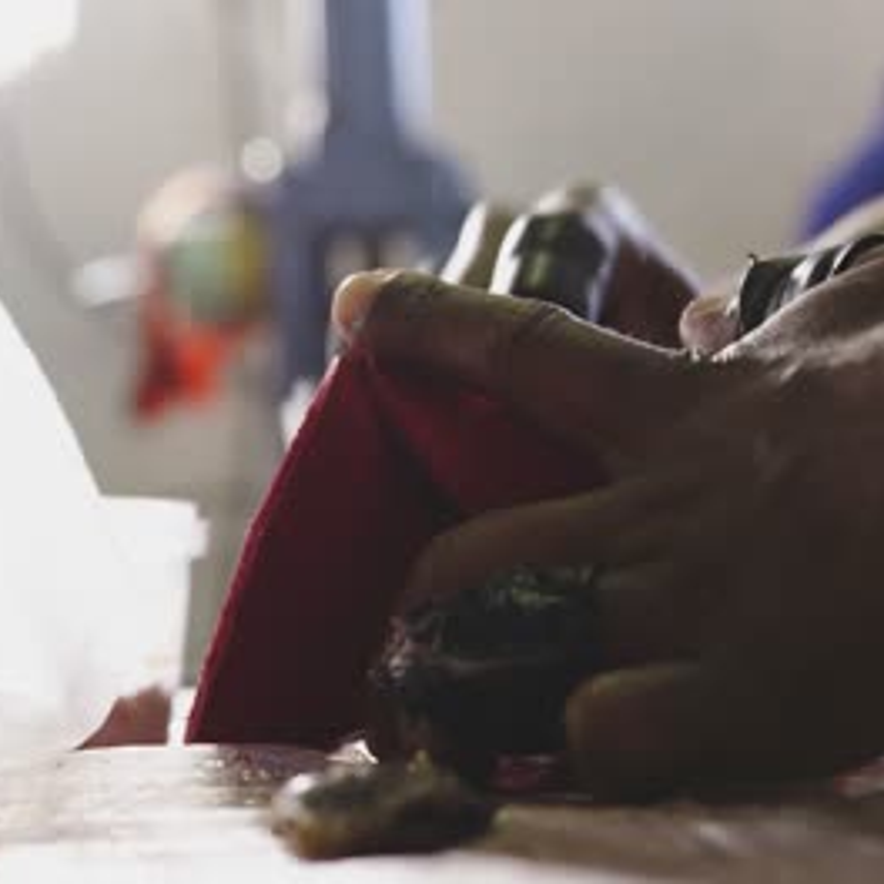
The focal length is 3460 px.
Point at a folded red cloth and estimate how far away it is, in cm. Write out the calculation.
Position in the image: (356, 544)
Edges: (205, 741), (473, 393)
Apparent size = √((473 − 205)² + (741 − 393)²) = 439 px
Physical size ≈ 9.5 cm
Distance = focal length × physical size ÷ apparent size = 3460 × 9.5 ÷ 439 = 74.9 cm
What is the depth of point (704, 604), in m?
0.679
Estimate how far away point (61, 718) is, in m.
0.762
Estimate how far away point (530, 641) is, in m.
0.686
